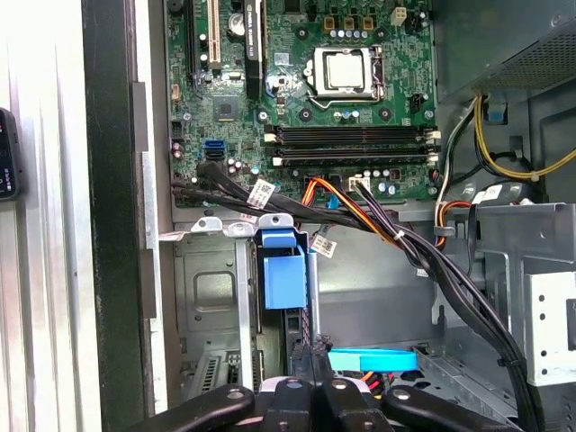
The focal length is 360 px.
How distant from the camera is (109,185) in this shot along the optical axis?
0.153 meters

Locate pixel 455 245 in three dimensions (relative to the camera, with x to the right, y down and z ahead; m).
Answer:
(0.143, 0.022, 0.302)

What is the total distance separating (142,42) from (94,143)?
5.2cm

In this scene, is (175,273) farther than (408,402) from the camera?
Yes

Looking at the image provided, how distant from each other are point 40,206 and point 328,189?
253 millimetres

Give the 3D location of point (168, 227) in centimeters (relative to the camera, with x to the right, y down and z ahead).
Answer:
(-10.0, 0.6, 29.8)

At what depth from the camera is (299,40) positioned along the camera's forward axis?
1.058 ft

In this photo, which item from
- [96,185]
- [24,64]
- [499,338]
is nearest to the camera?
[96,185]

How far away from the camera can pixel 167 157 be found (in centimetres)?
30.0

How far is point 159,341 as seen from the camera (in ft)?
0.531

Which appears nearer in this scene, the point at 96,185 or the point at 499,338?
the point at 96,185

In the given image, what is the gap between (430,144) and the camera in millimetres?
323

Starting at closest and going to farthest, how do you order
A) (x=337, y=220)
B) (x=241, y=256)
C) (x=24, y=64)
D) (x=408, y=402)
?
(x=408, y=402)
(x=241, y=256)
(x=337, y=220)
(x=24, y=64)

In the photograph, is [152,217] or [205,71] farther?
[205,71]

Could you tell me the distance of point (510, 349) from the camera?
220 millimetres

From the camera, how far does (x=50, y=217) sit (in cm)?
31.2

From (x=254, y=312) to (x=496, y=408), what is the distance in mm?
178

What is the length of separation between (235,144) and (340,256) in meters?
0.143

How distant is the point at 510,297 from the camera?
24.8cm

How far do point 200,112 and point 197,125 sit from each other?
0.038 feet

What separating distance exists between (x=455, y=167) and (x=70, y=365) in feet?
1.323

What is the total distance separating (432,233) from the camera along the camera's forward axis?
1.127 ft

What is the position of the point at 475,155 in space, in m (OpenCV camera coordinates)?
(0.186, -0.064, 0.350)
